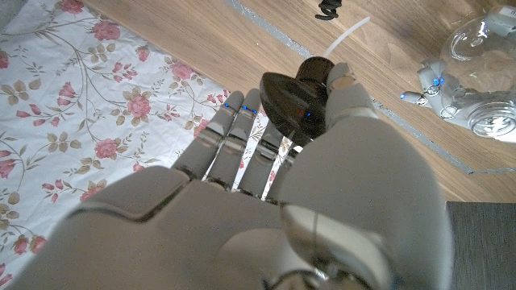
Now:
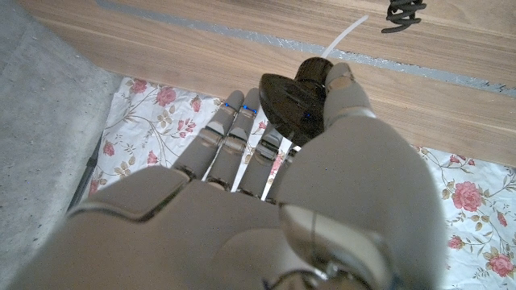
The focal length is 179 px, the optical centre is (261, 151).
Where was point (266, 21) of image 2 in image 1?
out of view
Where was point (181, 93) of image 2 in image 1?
[127, 34]
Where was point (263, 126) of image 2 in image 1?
[214, 101]
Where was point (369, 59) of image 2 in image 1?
[307, 53]
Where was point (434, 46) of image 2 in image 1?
[347, 56]
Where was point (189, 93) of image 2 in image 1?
[138, 39]
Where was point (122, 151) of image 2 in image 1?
[21, 68]
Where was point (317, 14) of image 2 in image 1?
out of view
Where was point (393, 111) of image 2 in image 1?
hidden
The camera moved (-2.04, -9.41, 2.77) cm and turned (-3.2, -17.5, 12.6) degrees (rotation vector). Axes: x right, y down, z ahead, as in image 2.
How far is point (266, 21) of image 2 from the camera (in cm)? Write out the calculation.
Match in image 1: out of view, so can't triangulate
Estimated depth ≈ 26.9 cm
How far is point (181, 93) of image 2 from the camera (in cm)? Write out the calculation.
Match in image 1: (127, 34)
Lens distortion: small, but non-square pixels can throw off triangulation
Estimated depth ≈ 56.7 cm
